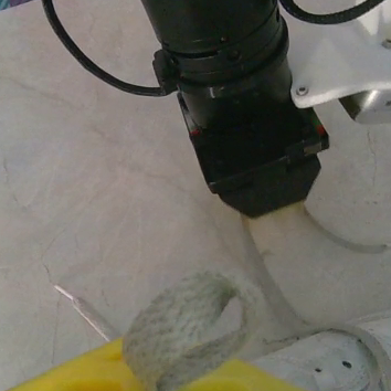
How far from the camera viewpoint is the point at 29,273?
0.977 feet

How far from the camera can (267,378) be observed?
74mm

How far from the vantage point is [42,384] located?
0.07 meters

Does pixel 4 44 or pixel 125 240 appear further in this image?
pixel 4 44

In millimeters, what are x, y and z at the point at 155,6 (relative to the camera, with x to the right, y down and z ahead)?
(-16, -75, 171)

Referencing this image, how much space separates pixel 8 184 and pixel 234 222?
0.18m

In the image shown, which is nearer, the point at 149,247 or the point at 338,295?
the point at 338,295

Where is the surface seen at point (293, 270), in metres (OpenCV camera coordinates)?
(0.063, 0.049, 0.293)

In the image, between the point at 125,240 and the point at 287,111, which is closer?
the point at 287,111

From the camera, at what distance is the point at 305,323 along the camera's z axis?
274mm

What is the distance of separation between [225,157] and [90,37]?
28.5 cm

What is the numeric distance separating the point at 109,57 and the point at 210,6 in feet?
0.90

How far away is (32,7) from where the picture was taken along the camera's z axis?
0.48 m

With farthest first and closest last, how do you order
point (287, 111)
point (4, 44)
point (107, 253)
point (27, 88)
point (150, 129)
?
point (4, 44), point (27, 88), point (150, 129), point (107, 253), point (287, 111)

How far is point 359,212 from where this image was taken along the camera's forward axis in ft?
1.03

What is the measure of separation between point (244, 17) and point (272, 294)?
175 mm

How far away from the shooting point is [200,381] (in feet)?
0.23

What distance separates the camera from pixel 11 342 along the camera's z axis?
0.890 feet

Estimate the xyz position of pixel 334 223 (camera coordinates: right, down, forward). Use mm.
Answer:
(95, 19, 311)

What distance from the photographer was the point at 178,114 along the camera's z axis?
14.75 inches

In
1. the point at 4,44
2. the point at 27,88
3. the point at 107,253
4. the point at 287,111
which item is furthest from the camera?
the point at 4,44

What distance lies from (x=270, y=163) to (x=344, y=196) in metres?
0.12

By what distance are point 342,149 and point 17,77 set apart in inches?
12.07
